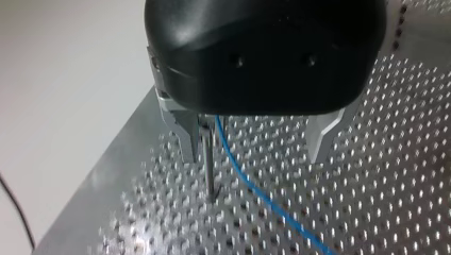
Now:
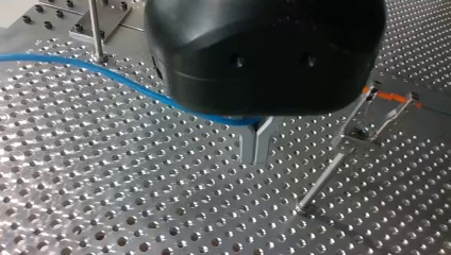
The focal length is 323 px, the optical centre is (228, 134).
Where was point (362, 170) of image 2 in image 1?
out of view
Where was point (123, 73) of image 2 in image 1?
hidden
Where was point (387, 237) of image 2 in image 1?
out of view
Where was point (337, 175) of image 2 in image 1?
out of view
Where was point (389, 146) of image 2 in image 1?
out of view
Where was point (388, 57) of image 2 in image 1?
out of view
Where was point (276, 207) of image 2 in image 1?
out of view
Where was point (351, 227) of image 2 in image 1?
out of view
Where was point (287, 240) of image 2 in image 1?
out of view
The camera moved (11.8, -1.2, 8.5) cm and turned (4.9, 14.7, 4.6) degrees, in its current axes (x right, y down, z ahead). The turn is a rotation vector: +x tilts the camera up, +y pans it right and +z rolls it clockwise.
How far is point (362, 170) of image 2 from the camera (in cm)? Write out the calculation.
Same point in image 1: out of view, so can't triangulate
Depth ≈ 38.7 cm
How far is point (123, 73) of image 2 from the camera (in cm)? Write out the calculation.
Same point in image 1: hidden, so can't triangulate
Depth ≈ 41.5 cm
